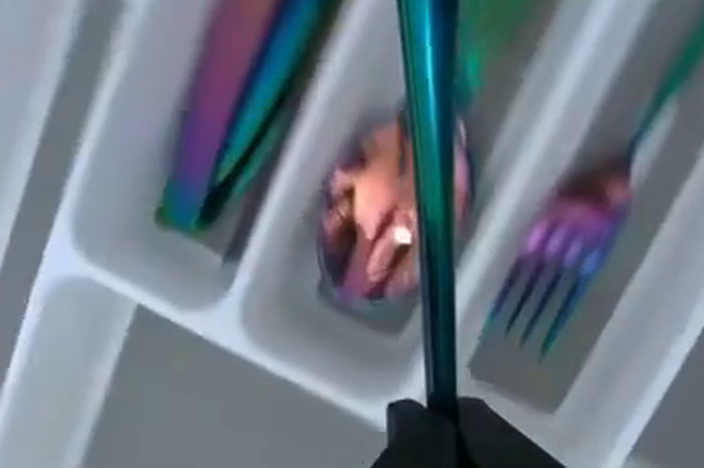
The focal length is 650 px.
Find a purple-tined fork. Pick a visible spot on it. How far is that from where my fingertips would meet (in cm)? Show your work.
Where the fingertips would meet: pixel (461, 431), depth: about 11.0 cm
Purple-tined fork: pixel (572, 234), depth: about 19.3 cm
Ahead = object depth - fingertip depth = 19.3 - 11.0 = 8.3 cm
Right of the fingertips: about 4.0 cm
Down from the fingertips: about -4.4 cm
Straight-line distance = sqrt(ahead^2 + right^2 + down^2) = sqrt(8.3^2 + 4.0^2 + (-4.4)^2) = 10.2 cm
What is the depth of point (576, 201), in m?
0.192
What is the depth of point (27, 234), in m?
0.245
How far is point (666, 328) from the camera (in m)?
0.177
